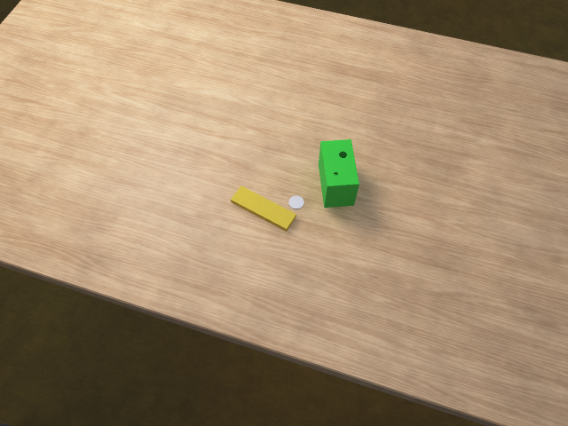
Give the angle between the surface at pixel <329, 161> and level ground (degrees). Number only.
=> 0
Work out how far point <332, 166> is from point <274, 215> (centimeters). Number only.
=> 10.8
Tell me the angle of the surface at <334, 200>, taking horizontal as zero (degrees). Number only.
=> 90
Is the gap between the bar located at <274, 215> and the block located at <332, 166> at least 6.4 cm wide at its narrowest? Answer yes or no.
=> No
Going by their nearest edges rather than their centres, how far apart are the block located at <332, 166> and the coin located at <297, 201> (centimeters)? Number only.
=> 2.9
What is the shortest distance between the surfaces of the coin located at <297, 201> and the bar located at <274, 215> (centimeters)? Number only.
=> 0.9
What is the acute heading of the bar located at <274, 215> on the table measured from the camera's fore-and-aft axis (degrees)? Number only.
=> 59
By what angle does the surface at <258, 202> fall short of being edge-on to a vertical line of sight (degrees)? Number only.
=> 90
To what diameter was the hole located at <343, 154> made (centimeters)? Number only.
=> 1.2
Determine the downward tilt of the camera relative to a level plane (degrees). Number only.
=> 62
